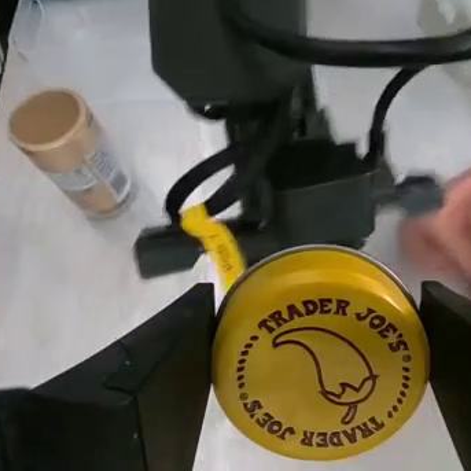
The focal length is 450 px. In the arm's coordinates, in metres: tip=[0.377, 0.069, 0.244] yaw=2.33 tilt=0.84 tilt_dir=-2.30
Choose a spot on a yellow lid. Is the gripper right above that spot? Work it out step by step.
Yellow lid: at (320, 348)
Where the gripper would land: (323, 300)
Error right in the picture ≈ -0.002 m
Error up in the picture ≈ -0.013 m
Picture right, in the arm's axes = (cos(yaw), sin(yaw)) = (cos(2.33), sin(2.33)) = (-0.688, 0.725)
Picture up, in the arm's axes = (-sin(yaw), cos(yaw)) = (-0.725, -0.688)
Move = error right × picture right + error up × picture up = -0.002 × (-0.688, 0.725) + (-0.013) × (-0.725, -0.688) = (0.011, 0.007) m
New position = tip + move = (0.377, 0.069) + (0.011, 0.007) = (0.388, 0.076) m
Distance to move = √(0.011² + 0.007²) = 0.013 m
Lined up (within 0.02 m)? 0.013 < 0.02, so yes
